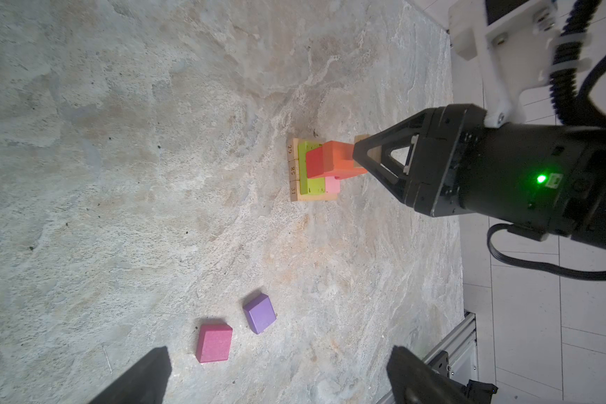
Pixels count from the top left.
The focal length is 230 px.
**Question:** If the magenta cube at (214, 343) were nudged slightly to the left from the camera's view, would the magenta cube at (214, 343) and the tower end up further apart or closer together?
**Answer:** further apart

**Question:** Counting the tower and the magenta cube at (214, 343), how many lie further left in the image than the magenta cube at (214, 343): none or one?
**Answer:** none

